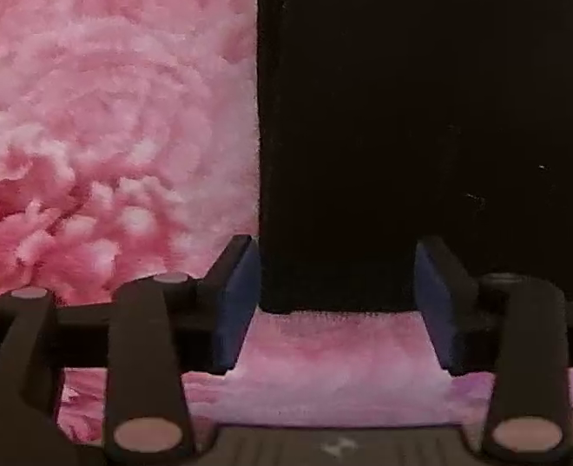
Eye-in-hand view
Measure the straight-line distance from the point at [327, 74] to the point at [132, 160]. [m] Tell me briefly.
Answer:
0.111 m
which one is more distant the point at [327, 74] or the point at [111, 83]
Tell me briefly.
Answer:
the point at [111, 83]
Please report the distance between the lens and the point at [112, 205]. [m] Tell me briefly.
Answer:
Its depth is about 0.311 m.
the point at [309, 159] further from lens than the point at [542, 351]
Answer yes or no.
Answer:
yes
how far the point at [309, 159] from the point at [111, 83]
[m] Tell me briefly.
Answer:
0.153 m or so.
Give the 3D distance separating the point at [112, 205] and the point at [266, 345]. [m] Tell me briefly.
Answer:
Close to 0.101 m.
